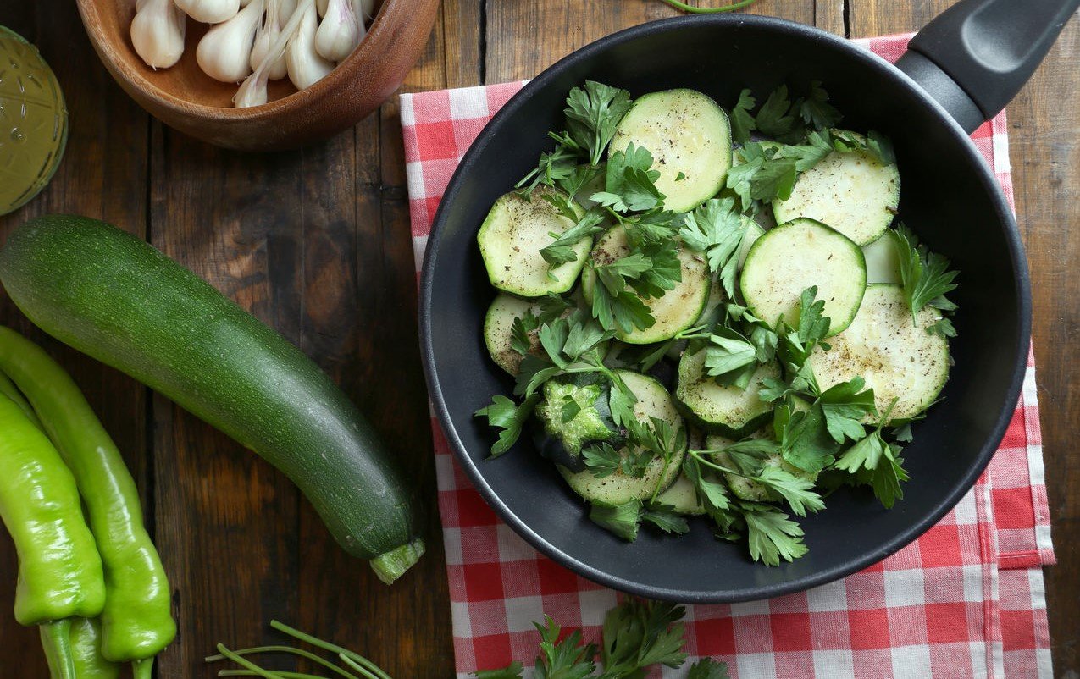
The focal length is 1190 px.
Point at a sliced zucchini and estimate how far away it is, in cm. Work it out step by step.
Location: (888, 353)
Endpoints: (844, 332), (944, 383)
Size in pixels = sqrt((944 - 844)^2 + (383 - 332)^2) = 112 px
Physical size ≈ 4.9 cm
Distance from the camera = focal length * physical size / size in pixels = 1190 * 4.9 / 112 = 52.1 cm
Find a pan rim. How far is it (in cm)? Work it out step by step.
Location: (800, 580)
Endpoints: (423, 290), (1028, 342)
Size in pixels = sqrt((1028 - 423)^2 + (342 - 290)^2) = 607 px
Physical size ≈ 25.5 cm
Distance from the camera = focal length * physical size / size in pixels = 1190 * 25.5 / 607 = 50.0 cm
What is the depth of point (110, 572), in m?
0.569
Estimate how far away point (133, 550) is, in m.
0.569
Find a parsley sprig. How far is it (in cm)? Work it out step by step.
Location: (925, 279)
Endpoints: (900, 224), (950, 336)
Size in pixels = sqrt((950 - 900)^2 + (336 - 224)^2) = 123 px
Physical size ≈ 5.3 cm
Distance from the camera = focal length * physical size / size in pixels = 1190 * 5.3 / 123 = 51.3 cm
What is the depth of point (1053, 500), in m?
0.573
